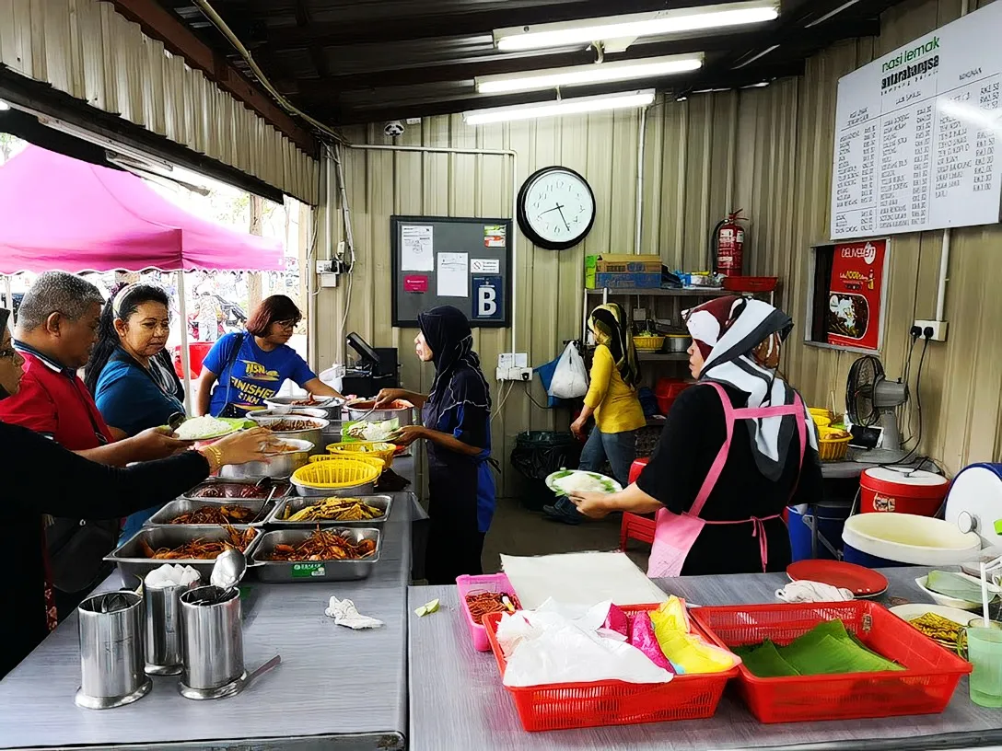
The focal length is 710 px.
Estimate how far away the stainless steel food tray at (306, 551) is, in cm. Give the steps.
Edges: (248, 557), (379, 554)
Real size ≈ 35.2 cm
Size in pixels = sqrt((379 - 248)^2 + (557 - 554)^2) = 131 px
Depth = focal length * real size / size in pixels = 710 * 35.2 / 131 = 190.8 cm
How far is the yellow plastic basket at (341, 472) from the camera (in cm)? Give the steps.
Edges: (290, 478), (381, 471)
Real size ≈ 33.7 cm
Size in pixels = sqrt((381 - 290)^2 + (478 - 471)^2) = 91 px
Depth = focal length * real size / size in pixels = 710 * 33.7 / 91 = 262.9 cm
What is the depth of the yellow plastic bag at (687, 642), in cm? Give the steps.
Edges: (659, 604), (724, 671)
Real size ≈ 18.6 cm
Size in pixels = sqrt((724 - 659)^2 + (671 - 604)^2) = 93 px
Depth = focal length * real size / size in pixels = 710 * 18.6 / 93 = 142.0 cm
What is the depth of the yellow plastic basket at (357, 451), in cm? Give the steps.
Edges: (326, 445), (392, 461)
Real size ≈ 27.5 cm
Size in pixels = sqrt((392 - 326)^2 + (461 - 445)^2) = 68 px
Depth = focal length * real size / size in pixels = 710 * 27.5 / 68 = 287.1 cm
